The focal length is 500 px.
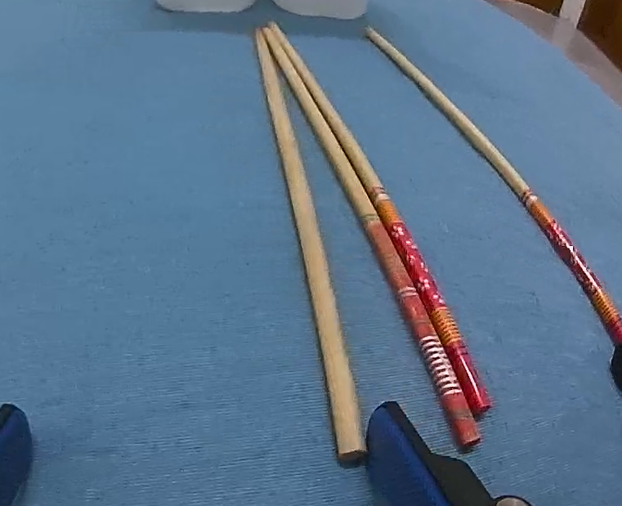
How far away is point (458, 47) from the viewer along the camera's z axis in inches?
12.38

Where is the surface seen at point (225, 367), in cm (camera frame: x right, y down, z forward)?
(-2.2, 3.1, 13.0)

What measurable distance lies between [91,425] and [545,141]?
0.841 feet

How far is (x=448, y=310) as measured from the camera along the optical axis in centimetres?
15.4

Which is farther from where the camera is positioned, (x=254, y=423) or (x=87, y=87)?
(x=87, y=87)

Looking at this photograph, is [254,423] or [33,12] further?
[33,12]

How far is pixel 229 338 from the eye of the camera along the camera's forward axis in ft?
0.446

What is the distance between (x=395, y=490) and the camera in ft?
0.328

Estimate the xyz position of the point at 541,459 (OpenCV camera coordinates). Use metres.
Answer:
(0.072, 0.059, 0.129)

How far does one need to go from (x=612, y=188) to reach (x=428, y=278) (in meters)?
0.160

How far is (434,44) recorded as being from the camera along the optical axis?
0.309m

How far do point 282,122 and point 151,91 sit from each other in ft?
0.207

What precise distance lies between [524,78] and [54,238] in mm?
307

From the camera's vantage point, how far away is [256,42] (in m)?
0.256

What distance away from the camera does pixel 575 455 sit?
13.2cm

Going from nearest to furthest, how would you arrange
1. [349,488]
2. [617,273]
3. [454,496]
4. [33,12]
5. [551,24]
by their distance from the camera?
[454,496]
[349,488]
[617,273]
[33,12]
[551,24]

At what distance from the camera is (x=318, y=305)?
0.146 metres

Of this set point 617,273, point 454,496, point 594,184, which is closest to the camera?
point 454,496

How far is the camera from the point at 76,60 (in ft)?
0.732

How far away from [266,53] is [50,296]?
0.557ft

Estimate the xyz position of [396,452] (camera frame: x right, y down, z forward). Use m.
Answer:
(0.020, 0.042, 0.102)

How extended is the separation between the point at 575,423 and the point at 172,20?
0.283 meters

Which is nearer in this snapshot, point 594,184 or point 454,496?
point 454,496
